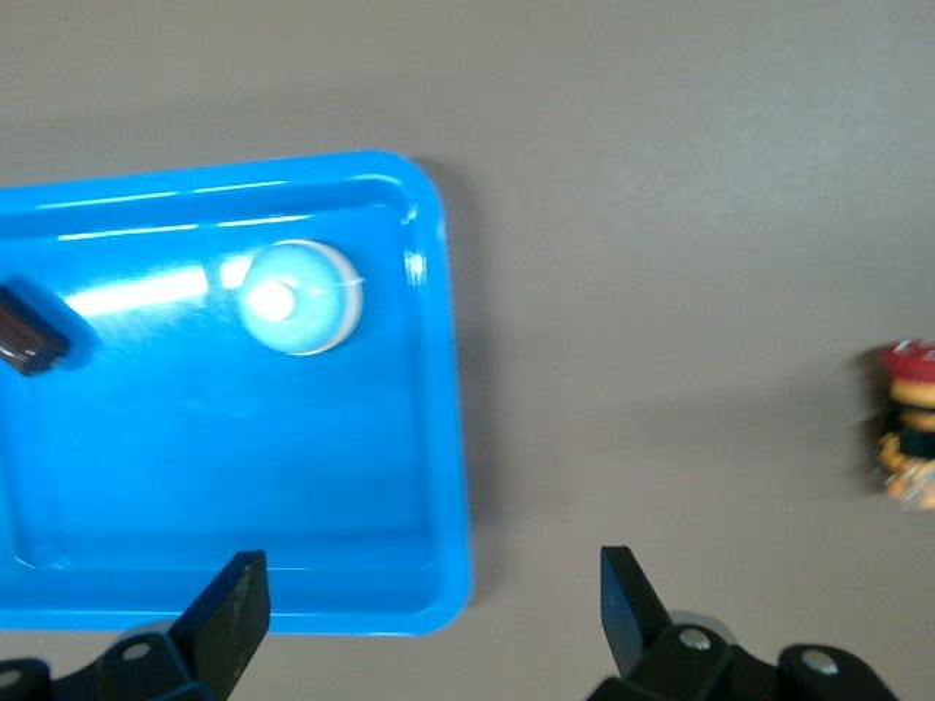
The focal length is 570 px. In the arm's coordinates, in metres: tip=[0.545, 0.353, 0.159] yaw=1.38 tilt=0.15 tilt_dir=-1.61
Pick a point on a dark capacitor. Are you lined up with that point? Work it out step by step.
Dark capacitor: pixel (27, 329)
Where the gripper would land: (491, 418)
Offset right in the image ≈ -0.267 m
Offset up in the image ≈ 0.054 m
Image right, in the arm's axes = (cos(yaw), sin(yaw)) = (cos(1.38), sin(1.38)) = (0.190, 0.982)
Image up, in the arm's axes = (-sin(yaw), cos(yaw)) = (-0.982, 0.190)
Move = offset right × image right + offset up × image up = -0.267 × (0.190, 0.982) + 0.054 × (-0.982, 0.190) = (-0.104, -0.252) m
New position = tip + move = (0.545, 0.353) + (-0.104, -0.252) = (0.441, 0.101) m
Length of the move = √((-0.104)² + (-0.252)²) = 0.273 m
Lined up (within 0.02 m)? 0.273 ≥ 0.02, so no
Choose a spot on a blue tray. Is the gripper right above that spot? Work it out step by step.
Blue tray: pixel (439, 367)
Where the gripper would land: (491, 418)
Offset right in the image ≈ -0.023 m
Offset up in the image ≈ 0.035 m
Image right, in the arm's axes = (cos(yaw), sin(yaw)) = (cos(1.38), sin(1.38)) = (0.190, 0.982)
Image up, in the arm's axes = (-sin(yaw), cos(yaw)) = (-0.982, 0.190)
Move = offset right × image right + offset up × image up = -0.023 × (0.190, 0.982) + 0.035 × (-0.982, 0.190) = (-0.039, -0.016) m
New position = tip + move = (0.545, 0.353) + (-0.039, -0.016) = (0.506, 0.337) m
Length of the move = √((-0.039)² + (-0.016)²) = 0.042 m
Lined up (within 0.02 m)? 0.042 ≥ 0.02, so no
